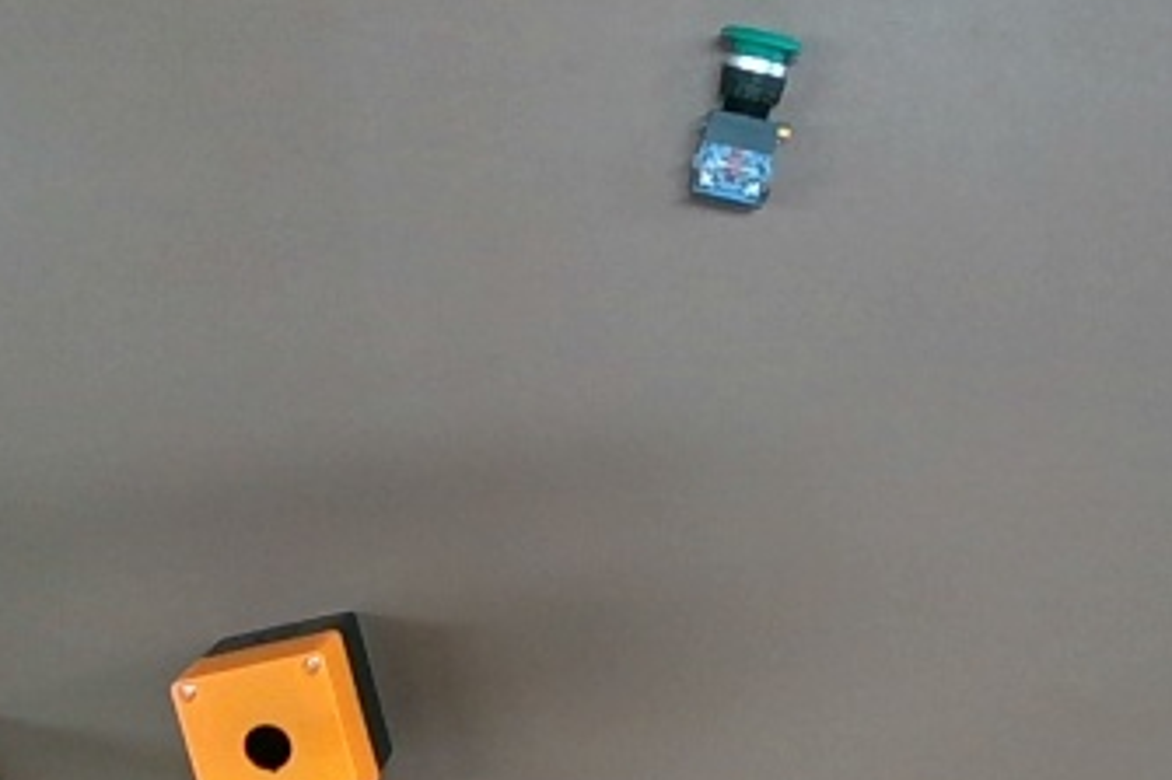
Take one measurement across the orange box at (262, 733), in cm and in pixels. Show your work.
True span: about 8.5 cm
Endpoints: (191, 753), (377, 703)
Span in the image = sqrt((377 - 191)^2 + (753 - 703)^2) = 193 px
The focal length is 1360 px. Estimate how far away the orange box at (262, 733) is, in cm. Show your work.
Depth = focal length * true span / span in the image = 1360 * 8.5 / 193 = 59.9 cm
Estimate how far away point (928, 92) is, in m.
0.64
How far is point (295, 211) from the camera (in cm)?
64.5
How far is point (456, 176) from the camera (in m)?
0.64
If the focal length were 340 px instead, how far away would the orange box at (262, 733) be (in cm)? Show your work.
Depth = focal length * true span / span in the image = 340 * 8.5 / 193 = 15.0 cm
